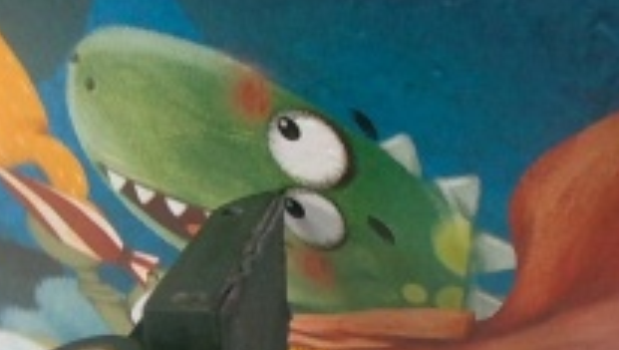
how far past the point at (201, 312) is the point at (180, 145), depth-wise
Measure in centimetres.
3.1
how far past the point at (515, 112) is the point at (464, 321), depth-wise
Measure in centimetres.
2.1
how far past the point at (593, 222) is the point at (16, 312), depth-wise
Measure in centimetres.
12.3
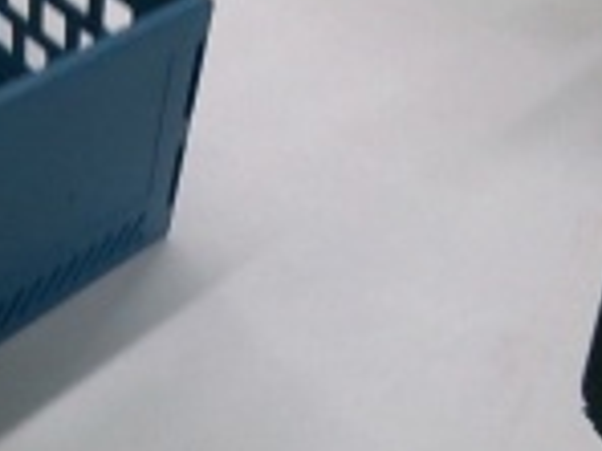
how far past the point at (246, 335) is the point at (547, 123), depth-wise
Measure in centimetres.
9.6
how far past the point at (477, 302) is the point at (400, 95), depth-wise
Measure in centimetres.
6.0
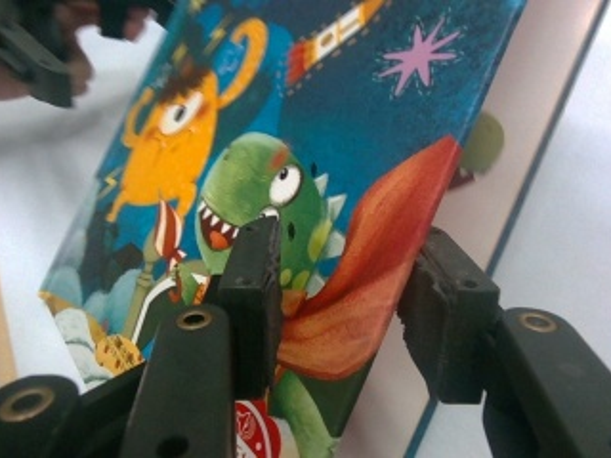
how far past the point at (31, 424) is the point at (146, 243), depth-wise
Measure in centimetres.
13.6
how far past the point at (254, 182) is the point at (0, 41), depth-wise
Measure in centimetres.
4.6
